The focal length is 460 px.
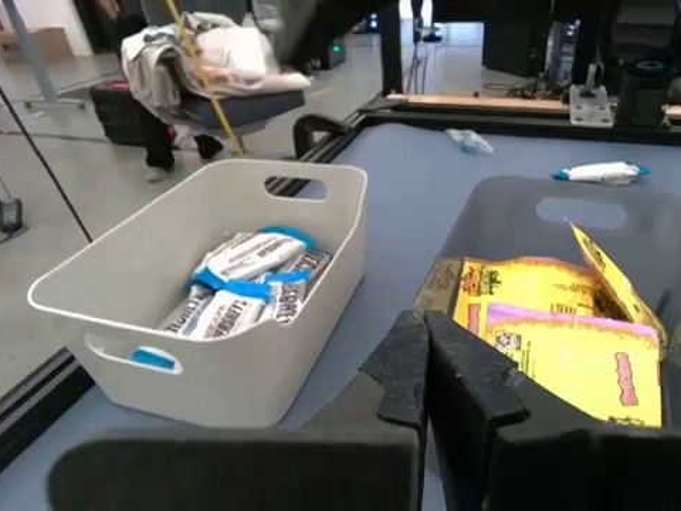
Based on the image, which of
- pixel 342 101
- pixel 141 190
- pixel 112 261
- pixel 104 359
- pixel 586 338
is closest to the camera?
pixel 586 338

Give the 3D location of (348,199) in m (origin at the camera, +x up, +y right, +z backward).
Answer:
(0.043, 0.007, -0.355)

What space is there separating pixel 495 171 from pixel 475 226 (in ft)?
0.77

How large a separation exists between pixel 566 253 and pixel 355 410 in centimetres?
28.0

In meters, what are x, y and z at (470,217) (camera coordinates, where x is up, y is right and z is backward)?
(0.024, 0.084, -0.289)

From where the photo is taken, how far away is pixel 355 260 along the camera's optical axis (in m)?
0.34

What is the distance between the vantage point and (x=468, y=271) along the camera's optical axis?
274 millimetres

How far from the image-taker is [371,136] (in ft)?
2.04

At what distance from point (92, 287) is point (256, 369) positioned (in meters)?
0.13

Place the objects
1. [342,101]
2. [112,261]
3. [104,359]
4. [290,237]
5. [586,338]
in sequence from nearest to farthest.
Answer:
[586,338]
[104,359]
[112,261]
[290,237]
[342,101]

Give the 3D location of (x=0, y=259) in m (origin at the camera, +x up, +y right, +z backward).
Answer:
(-0.017, -1.493, -2.158)

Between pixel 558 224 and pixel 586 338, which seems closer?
pixel 586 338

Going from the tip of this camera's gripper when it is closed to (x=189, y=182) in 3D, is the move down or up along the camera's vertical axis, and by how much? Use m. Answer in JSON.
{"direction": "up", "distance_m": 0.075}

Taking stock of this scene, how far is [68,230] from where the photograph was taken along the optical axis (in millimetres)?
2313

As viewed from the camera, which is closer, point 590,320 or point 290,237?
point 590,320

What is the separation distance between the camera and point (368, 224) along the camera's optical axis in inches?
17.01

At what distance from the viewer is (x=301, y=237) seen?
14.83 inches

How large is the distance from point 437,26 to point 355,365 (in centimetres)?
97.0

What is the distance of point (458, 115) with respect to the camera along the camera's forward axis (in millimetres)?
636

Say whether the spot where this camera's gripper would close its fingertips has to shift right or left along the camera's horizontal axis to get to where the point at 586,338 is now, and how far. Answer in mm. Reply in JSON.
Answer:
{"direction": "right", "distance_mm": 98}

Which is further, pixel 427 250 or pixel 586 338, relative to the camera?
pixel 427 250

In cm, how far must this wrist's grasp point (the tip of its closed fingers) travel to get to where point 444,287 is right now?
14.6

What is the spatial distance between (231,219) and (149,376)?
183 millimetres

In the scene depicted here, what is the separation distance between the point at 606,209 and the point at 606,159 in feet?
0.85

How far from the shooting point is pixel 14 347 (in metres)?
1.64

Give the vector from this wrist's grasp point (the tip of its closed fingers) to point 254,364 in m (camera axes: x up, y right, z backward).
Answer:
(-0.032, -0.061, -0.117)

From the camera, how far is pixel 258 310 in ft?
0.99
